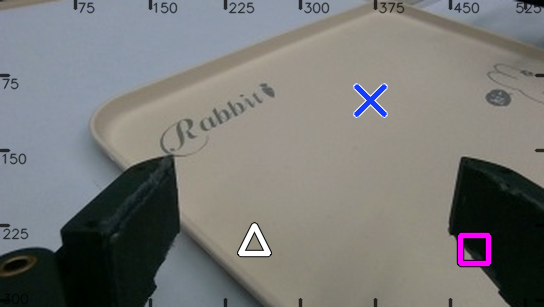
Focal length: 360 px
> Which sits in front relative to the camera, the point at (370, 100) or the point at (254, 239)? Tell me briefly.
Pretty sure it's the point at (254, 239).
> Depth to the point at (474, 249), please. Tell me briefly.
The camera is 8.6 cm from the point at (474, 249).
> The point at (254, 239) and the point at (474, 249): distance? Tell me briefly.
Roughly 11.1 cm.
